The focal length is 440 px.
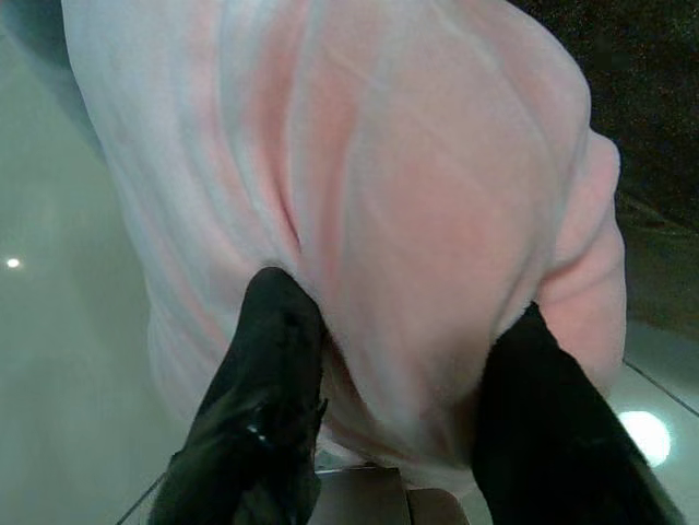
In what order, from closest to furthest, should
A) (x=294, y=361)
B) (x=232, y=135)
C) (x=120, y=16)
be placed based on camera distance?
1. (x=294, y=361)
2. (x=232, y=135)
3. (x=120, y=16)

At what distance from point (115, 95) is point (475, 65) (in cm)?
9.7

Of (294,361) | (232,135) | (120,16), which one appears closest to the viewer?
(294,361)

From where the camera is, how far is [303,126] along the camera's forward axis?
0.239 ft

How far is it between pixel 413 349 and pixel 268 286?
27 millimetres

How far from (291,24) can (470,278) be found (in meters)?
0.05

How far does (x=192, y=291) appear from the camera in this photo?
120mm

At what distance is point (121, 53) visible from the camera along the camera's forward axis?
0.359 ft

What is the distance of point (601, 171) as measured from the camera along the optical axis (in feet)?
0.29

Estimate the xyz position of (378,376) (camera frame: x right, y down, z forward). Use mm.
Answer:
(4, 19, 71)

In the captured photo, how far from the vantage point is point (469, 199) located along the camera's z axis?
0.208 feet

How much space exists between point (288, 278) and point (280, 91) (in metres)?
0.03

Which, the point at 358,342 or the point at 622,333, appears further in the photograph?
the point at 622,333

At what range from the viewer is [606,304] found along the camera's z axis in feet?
0.32

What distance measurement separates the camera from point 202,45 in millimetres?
88

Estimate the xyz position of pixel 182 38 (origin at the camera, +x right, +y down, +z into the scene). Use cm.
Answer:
(-3.5, -4.5, 9.2)

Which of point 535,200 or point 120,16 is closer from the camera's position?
point 535,200

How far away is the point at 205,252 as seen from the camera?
0.10 metres

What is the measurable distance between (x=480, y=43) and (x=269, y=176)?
0.132ft

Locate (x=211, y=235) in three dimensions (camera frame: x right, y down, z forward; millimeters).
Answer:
(-30, -5, 96)

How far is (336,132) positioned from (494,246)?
1.15 inches

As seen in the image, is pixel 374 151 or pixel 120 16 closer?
pixel 374 151

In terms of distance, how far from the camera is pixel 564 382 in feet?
0.20
